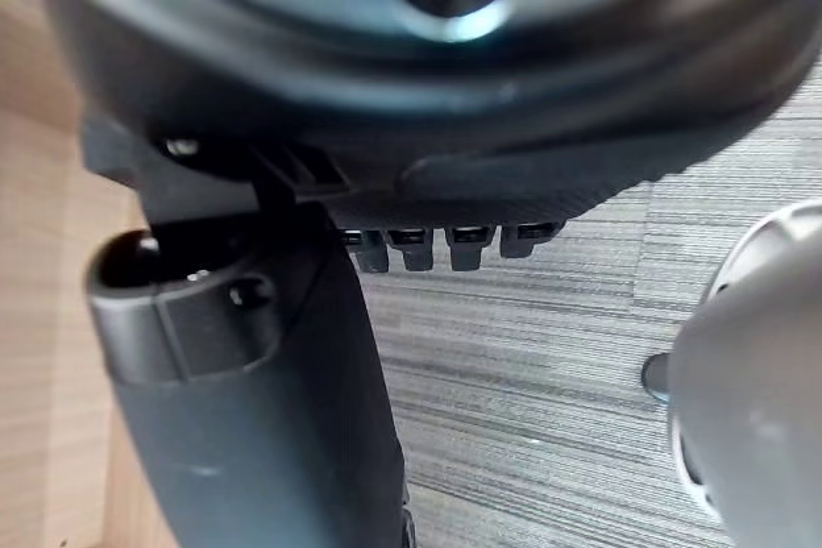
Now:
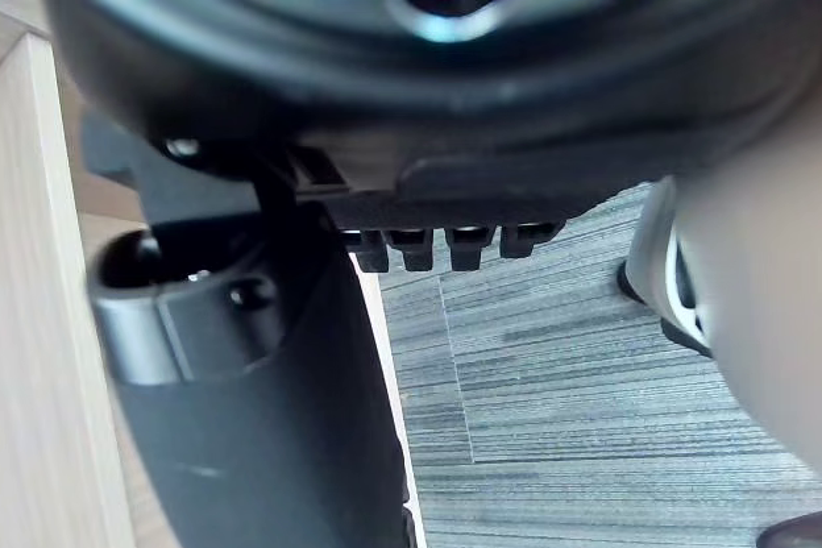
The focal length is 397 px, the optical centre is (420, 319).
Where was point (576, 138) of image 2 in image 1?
on the gripper
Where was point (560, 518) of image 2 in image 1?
hidden
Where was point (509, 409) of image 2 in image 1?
hidden
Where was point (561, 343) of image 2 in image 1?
[410, 377]
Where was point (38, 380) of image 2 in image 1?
out of view
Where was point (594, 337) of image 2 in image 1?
[435, 382]
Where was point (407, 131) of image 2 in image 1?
on the gripper
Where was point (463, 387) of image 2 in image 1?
hidden
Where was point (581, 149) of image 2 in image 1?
on the gripper
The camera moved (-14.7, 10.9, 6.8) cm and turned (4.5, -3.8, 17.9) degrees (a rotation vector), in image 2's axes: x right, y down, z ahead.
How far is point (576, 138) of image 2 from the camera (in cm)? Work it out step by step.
Same point in image 1: it moves with the camera, so can't triangulate
Estimated depth ≈ 4.7 cm
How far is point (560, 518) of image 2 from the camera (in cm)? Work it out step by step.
Same point in image 1: hidden, so can't triangulate
Estimated depth ≈ 60.9 cm
